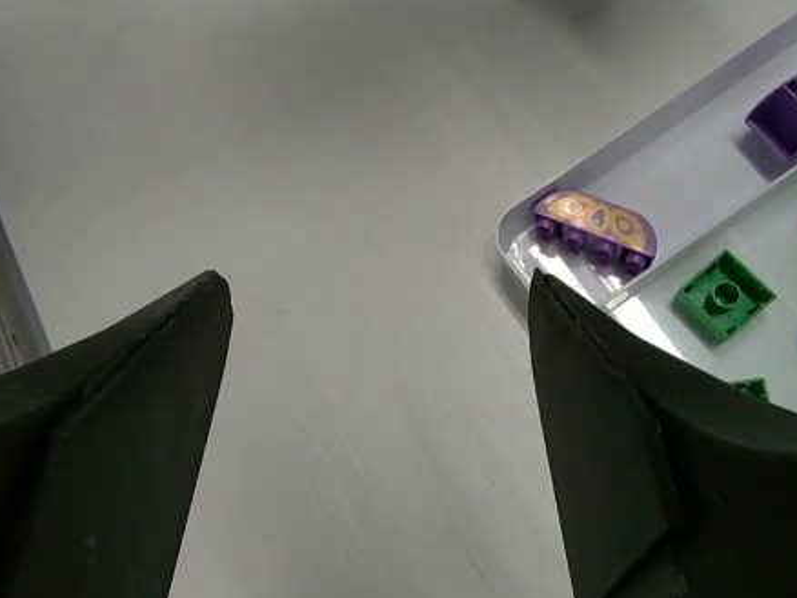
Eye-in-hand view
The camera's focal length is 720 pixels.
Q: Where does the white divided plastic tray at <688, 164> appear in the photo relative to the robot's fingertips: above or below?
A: The white divided plastic tray at <688, 164> appears above the robot's fingertips in the photo.
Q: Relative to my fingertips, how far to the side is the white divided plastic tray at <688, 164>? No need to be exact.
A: 16 centimetres right, roughly.
